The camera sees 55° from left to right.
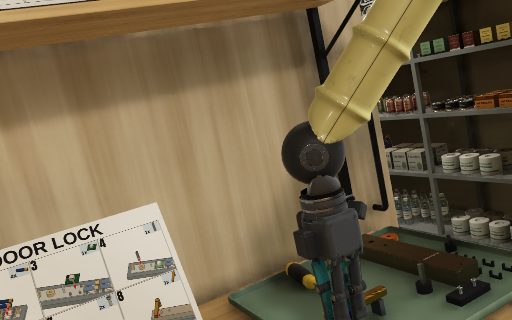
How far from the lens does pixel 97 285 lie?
73.5 centimetres

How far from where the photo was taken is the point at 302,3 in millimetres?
1014

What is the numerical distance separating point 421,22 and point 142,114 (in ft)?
1.878

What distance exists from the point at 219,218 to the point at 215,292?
16.1 centimetres

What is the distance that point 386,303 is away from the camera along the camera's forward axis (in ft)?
2.806

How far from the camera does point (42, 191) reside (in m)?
0.890

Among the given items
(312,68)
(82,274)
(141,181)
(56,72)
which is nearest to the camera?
(82,274)

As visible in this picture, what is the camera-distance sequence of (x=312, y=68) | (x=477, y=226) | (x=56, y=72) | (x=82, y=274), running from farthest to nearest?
1. (x=477, y=226)
2. (x=312, y=68)
3. (x=56, y=72)
4. (x=82, y=274)

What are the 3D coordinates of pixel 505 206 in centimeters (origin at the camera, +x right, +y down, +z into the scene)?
(153.5, 28.6, 301.3)

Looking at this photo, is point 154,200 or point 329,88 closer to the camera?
point 329,88

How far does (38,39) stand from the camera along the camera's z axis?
784 millimetres

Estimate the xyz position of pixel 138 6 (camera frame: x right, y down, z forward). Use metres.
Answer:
(-0.170, -0.222, 0.707)

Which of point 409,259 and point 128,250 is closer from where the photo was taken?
point 128,250

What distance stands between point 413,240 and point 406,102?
6.567 feet

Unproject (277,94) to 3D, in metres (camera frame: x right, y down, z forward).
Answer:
(0.049, -0.150, 1.122)

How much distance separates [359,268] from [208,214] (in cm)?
44.7

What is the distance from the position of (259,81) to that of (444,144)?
7.538ft

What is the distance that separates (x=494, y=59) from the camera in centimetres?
282.7

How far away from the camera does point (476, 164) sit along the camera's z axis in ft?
8.782

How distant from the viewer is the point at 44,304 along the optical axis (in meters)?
0.703

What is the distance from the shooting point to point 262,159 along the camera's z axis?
1108mm

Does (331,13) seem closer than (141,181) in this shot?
No

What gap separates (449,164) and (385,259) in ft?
6.518
